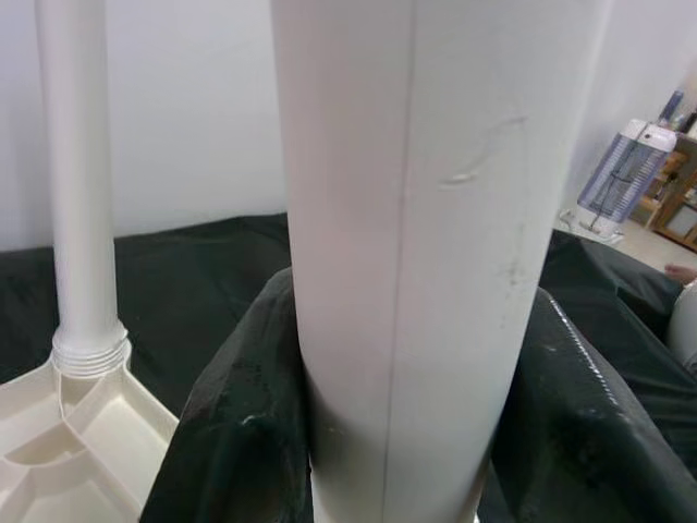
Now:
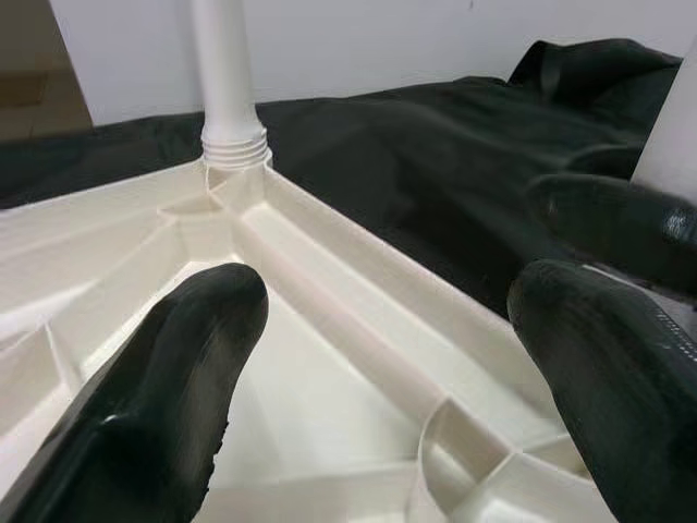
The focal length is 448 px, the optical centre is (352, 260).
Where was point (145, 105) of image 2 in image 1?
out of view
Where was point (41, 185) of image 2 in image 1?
out of view
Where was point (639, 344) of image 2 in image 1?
on the gripper
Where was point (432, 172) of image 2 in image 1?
hidden
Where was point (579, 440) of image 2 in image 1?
on the gripper
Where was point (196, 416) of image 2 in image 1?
on the gripper
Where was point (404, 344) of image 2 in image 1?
out of view
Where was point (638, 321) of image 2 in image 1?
on the gripper
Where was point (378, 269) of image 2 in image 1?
out of view
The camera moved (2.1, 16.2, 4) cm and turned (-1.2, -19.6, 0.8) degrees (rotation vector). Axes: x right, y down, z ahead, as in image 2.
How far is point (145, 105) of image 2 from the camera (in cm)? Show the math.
Same point in image 1: out of view, so can't triangulate
Depth by eye ≈ 47.3 cm
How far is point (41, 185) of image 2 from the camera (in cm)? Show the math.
Same point in image 1: out of view, so can't triangulate
Depth by eye ≈ 33.6 cm
